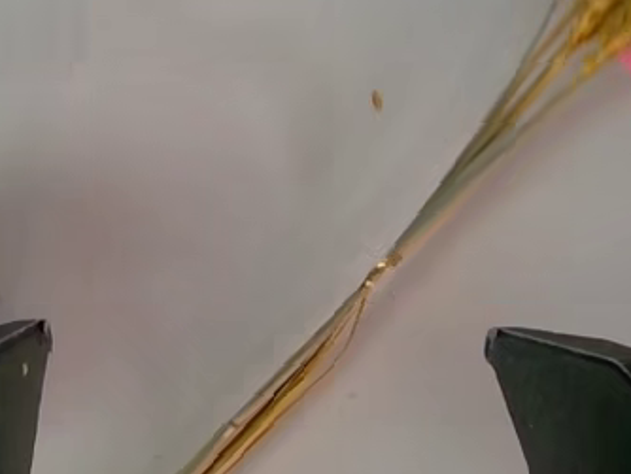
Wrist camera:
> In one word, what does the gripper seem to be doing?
Grasping
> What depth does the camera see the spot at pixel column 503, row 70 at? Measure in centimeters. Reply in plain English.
Measured from the camera, the spot at pixel column 503, row 70 is 21.8 centimetres away.
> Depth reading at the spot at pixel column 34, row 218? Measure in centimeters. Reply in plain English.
By my estimate, the spot at pixel column 34, row 218 is 21.6 centimetres from the camera.
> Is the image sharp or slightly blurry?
Slightly blurry
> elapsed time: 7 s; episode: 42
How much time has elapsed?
7 s
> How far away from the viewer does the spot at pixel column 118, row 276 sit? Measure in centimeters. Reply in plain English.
The spot at pixel column 118, row 276 appears at a camera distance of 21.0 centimetres.
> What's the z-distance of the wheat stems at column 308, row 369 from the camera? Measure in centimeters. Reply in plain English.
The distance between the lens and the wheat stems at column 308, row 369 is 19.8 centimetres.
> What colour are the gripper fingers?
Black
